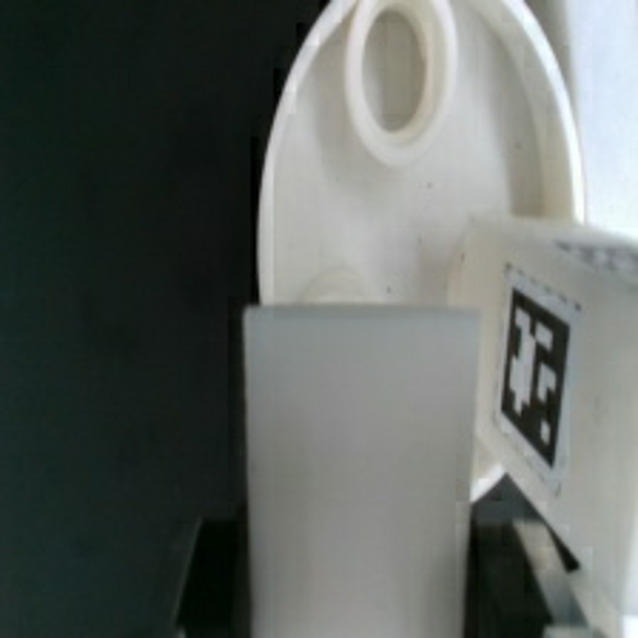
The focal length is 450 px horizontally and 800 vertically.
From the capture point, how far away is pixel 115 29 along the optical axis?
161 millimetres

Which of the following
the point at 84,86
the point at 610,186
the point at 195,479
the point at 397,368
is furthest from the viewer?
the point at 195,479

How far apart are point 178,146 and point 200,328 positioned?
0.04 m

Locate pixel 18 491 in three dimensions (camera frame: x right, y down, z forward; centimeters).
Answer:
(-12.6, 4.1, 18.6)

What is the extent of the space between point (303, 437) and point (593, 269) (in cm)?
6.4

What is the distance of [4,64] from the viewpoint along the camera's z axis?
163 mm

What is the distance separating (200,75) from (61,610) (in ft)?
0.47

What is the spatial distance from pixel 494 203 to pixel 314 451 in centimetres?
11.0

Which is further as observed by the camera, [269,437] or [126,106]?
[126,106]

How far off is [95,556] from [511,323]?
17.1 cm

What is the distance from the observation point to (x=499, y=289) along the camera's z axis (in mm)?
125

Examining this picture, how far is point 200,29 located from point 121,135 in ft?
0.12

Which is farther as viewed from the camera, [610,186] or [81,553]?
[81,553]

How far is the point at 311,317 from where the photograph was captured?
2.95 inches

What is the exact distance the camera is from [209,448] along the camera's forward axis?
0.600 feet

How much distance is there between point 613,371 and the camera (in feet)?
0.30

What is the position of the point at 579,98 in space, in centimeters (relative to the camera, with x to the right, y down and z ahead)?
(7.6, -3.6, 13.3)

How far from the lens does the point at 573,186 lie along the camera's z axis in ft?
0.46

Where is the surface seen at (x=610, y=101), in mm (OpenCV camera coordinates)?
(85, -35, 133)

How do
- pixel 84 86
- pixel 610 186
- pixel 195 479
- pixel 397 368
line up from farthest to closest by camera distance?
pixel 195 479
pixel 84 86
pixel 610 186
pixel 397 368

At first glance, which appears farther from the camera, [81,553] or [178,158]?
[81,553]

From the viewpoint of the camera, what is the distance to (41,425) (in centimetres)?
18.2

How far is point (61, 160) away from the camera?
0.17m
